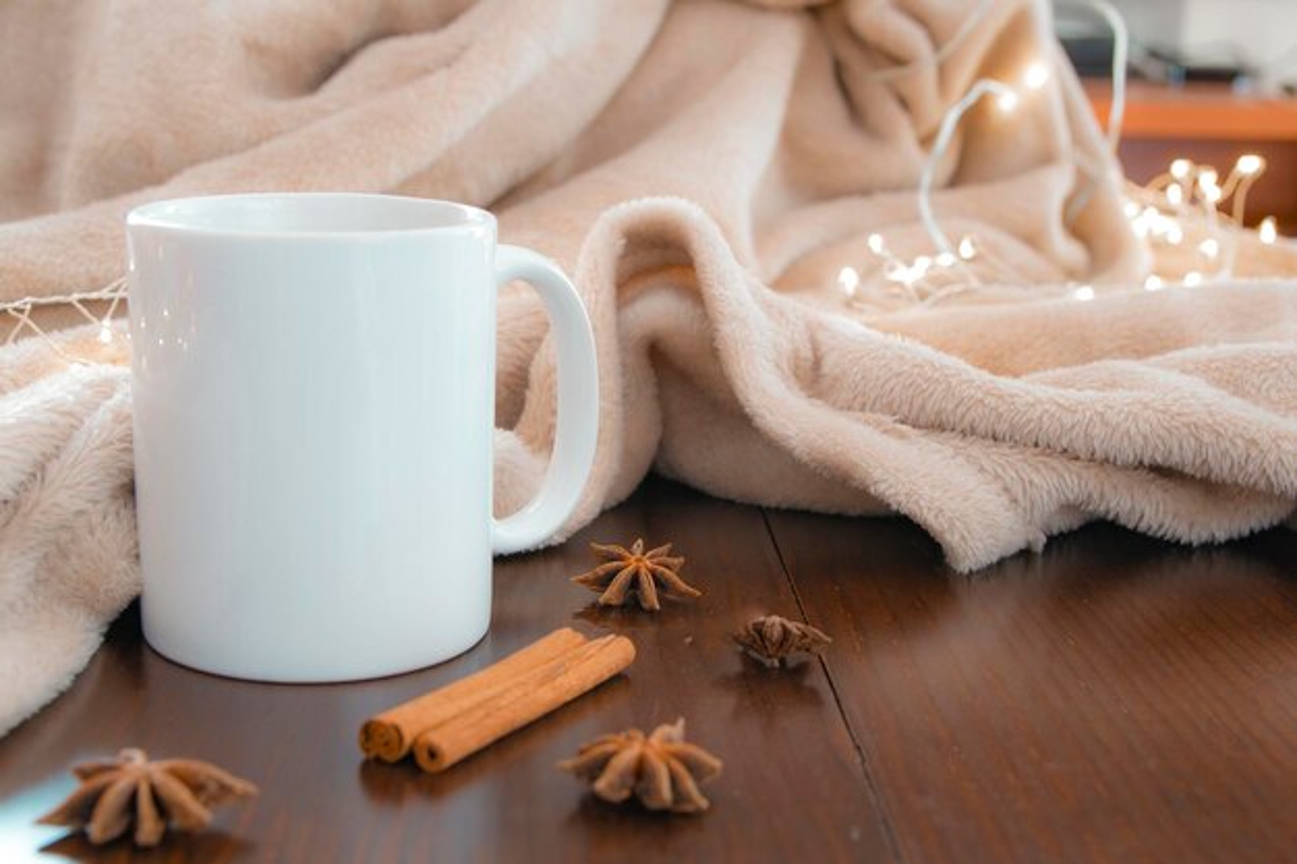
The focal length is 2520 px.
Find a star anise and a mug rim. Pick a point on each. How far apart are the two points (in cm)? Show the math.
Star anise: at (146, 796), depth ≈ 47.3 cm
Mug rim: at (202, 202), depth ≈ 57.0 cm
Offset across the image ≈ 12.1 cm
Depth offset = 57.0 − 47.3 = 9.7 cm
Total distance = √(offset across the image² + depth offset²) = √(12.1² + 9.7²) = 15.5 cm
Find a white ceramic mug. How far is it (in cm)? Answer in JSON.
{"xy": [330, 427], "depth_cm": 53.4}
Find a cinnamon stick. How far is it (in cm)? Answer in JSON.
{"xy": [458, 697], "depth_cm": 52.3}
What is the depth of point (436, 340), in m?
0.54
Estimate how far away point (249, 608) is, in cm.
54.0
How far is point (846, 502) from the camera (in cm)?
68.2
